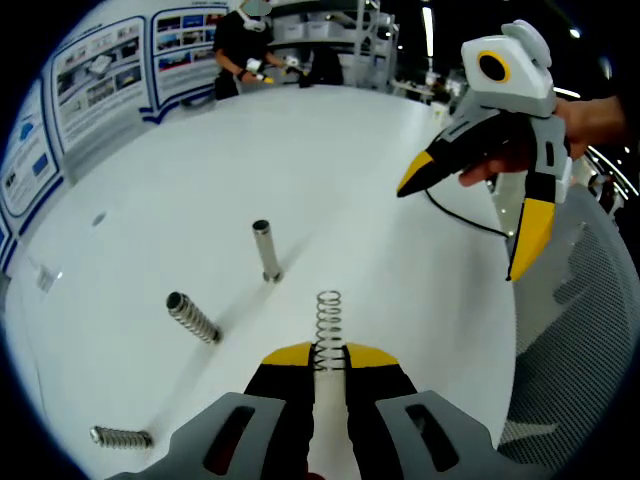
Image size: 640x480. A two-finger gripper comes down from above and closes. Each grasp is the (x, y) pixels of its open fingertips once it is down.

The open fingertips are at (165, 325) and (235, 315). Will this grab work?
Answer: Yes

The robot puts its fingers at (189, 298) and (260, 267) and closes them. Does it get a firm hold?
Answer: No

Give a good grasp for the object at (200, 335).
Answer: [[181, 345], [214, 302]]

